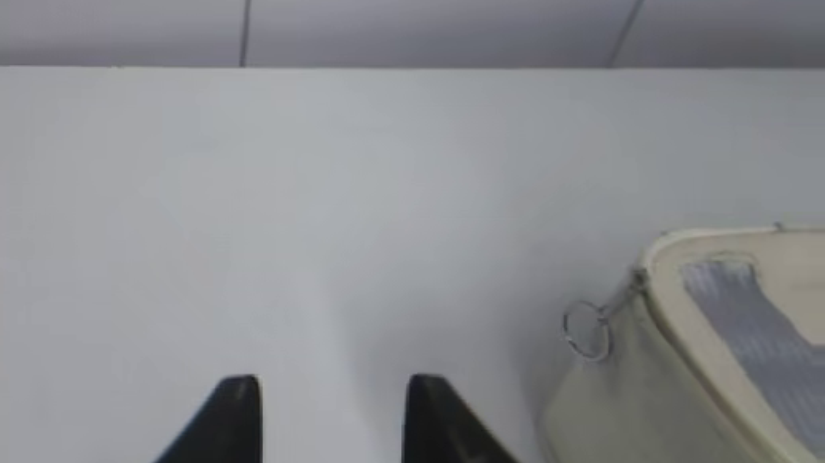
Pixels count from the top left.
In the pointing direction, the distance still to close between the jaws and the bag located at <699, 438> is 6.4 inches.
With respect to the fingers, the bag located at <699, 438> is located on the right.
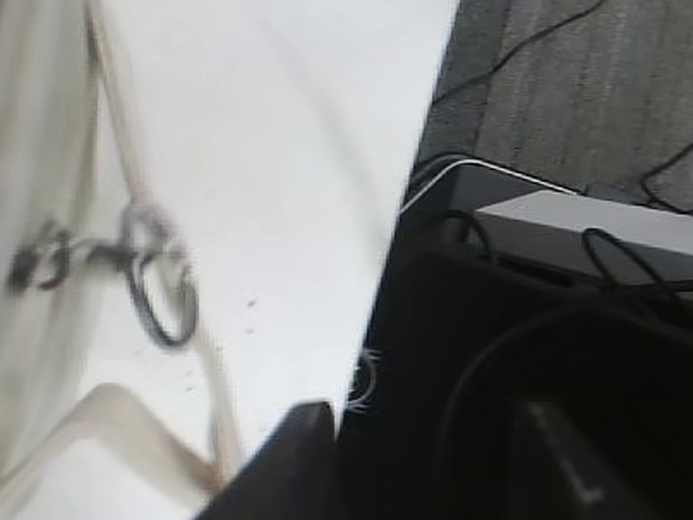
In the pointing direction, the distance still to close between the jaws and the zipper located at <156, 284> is 4.8 inches.
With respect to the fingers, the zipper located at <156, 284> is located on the left.
